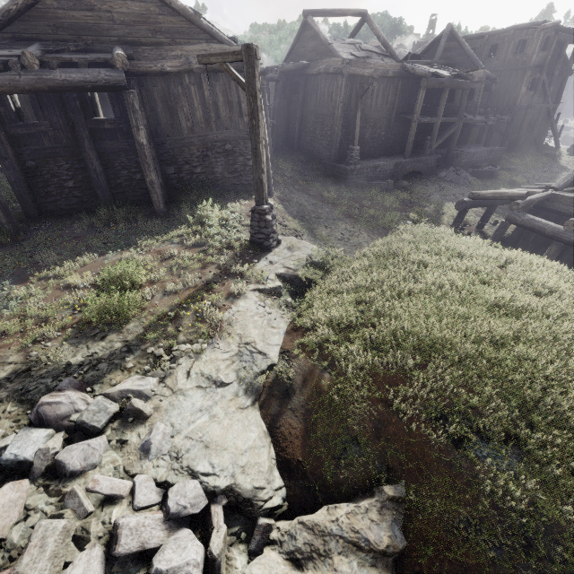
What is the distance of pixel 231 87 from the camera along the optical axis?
11742mm

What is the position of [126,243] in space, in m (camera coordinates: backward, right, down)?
(-9.05, -5.08, -1.37)

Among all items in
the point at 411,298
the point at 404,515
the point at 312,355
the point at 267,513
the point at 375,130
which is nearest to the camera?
the point at 404,515

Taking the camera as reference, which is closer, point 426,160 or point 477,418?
point 477,418

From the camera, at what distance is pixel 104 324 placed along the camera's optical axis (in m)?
5.79

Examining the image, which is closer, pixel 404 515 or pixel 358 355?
pixel 404 515

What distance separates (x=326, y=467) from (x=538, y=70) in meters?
37.4

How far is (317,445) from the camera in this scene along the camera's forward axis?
4.28 m

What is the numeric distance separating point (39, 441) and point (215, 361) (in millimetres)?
2470

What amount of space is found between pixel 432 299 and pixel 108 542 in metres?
5.87

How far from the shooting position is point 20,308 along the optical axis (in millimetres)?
6145

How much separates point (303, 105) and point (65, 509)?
2603cm

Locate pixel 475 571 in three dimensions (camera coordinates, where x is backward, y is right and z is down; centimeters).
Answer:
(-316, 208, 314)

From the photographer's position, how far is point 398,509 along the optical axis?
3.60 m

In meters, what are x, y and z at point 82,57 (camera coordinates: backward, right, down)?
(-8.35, -5.96, -6.67)

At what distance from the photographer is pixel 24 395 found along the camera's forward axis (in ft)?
14.5

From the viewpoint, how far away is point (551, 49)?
24.7m

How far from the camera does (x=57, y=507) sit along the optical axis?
10.7 ft

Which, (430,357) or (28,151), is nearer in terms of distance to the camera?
(430,357)

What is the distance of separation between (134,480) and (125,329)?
2927 millimetres

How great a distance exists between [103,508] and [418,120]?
970 inches

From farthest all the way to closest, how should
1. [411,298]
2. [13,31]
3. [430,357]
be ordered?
1. [13,31]
2. [411,298]
3. [430,357]

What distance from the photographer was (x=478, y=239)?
8047mm
